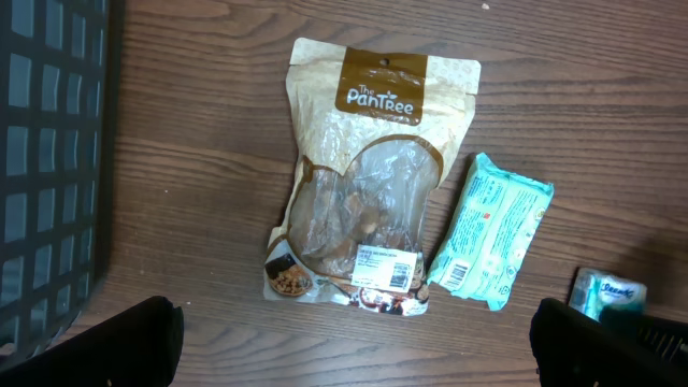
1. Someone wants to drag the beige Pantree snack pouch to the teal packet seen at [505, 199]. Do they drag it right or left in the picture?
right
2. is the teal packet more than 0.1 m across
no
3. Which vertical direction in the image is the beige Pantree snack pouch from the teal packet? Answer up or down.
up
